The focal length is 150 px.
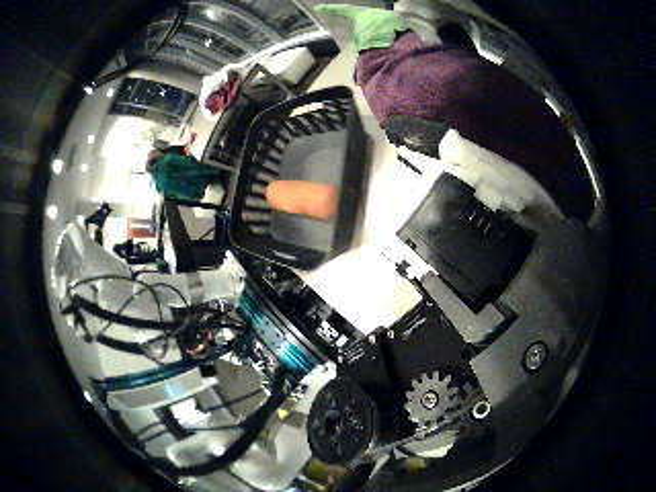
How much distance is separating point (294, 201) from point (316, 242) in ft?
0.40

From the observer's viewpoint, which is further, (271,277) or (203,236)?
(203,236)

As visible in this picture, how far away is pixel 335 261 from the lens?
0.38 m

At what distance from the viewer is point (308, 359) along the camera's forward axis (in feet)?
1.15

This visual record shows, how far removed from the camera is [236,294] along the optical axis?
1.513 ft

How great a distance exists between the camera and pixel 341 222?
25.2cm

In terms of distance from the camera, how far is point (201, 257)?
56.5 cm

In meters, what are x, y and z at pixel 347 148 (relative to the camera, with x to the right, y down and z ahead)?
(0.035, -0.149, 0.221)

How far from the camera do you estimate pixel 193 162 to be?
1.32 meters

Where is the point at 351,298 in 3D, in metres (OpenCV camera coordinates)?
(0.063, 0.136, 0.356)

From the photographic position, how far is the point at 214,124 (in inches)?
34.94

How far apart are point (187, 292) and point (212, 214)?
1904mm

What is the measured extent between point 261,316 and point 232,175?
2.03 m

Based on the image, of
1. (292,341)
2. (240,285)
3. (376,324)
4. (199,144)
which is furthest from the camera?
(199,144)

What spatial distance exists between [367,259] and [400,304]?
12.5 centimetres

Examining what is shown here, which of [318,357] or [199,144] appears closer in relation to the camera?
[318,357]

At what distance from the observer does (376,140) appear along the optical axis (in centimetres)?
32.3
